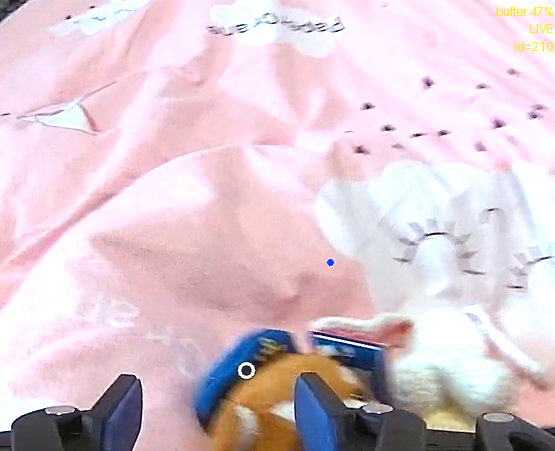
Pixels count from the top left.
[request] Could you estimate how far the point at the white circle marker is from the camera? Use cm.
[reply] 20cm
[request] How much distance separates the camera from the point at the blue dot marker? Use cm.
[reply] 33cm
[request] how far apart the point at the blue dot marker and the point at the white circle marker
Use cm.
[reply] 14cm
